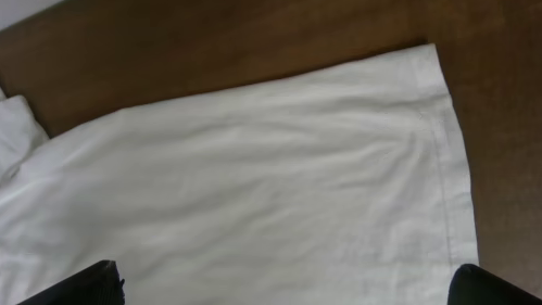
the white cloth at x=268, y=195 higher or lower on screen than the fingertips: higher
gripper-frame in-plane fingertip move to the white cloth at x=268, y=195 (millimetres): 16 left, 90 down
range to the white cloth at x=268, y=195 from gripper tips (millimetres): 211
